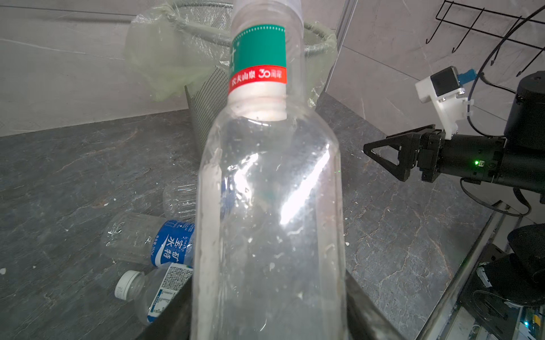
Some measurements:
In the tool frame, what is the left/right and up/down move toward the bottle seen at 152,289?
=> It's 14.2 cm left and 14.3 cm down.
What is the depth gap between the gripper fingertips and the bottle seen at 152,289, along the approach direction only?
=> Close to 7.9 cm.
